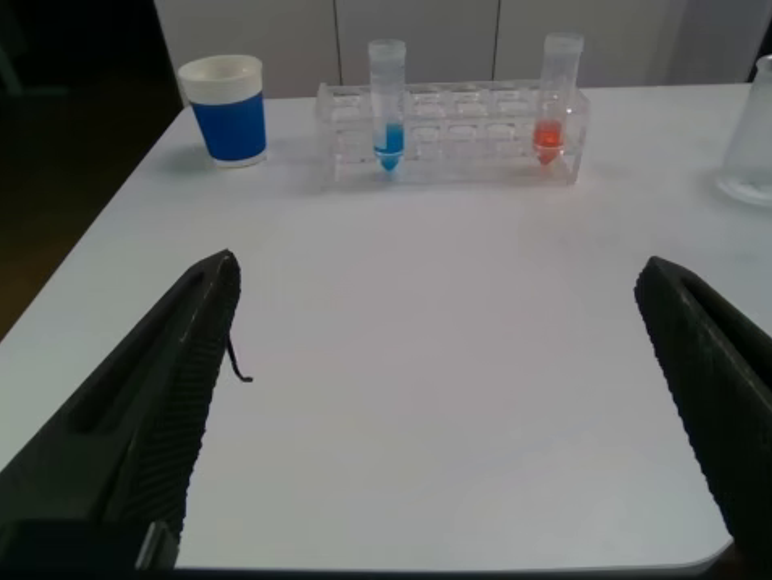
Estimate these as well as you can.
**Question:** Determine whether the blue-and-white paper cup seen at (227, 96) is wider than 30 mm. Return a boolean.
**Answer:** true

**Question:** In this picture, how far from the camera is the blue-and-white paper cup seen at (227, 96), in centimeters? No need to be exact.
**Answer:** approx. 48 cm

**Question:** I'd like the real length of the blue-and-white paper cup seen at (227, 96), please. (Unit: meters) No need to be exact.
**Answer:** approx. 0.11 m

